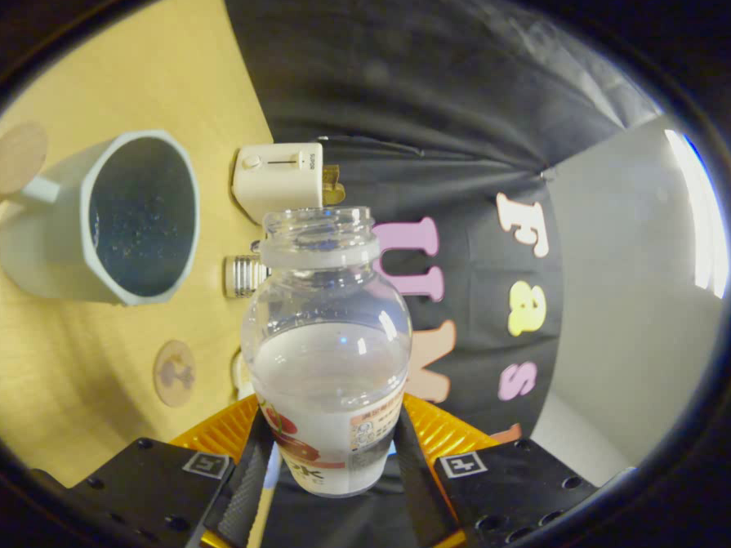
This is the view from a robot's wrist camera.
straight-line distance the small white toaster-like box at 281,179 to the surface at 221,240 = 0.15 meters
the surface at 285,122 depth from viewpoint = 0.79 meters
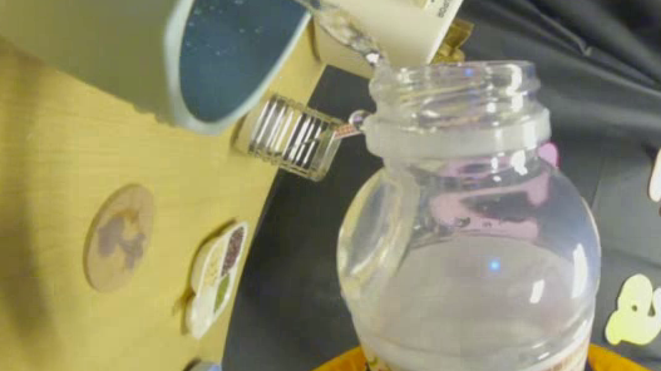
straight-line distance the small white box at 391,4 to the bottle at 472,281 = 0.41 meters
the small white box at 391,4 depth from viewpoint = 0.41 meters
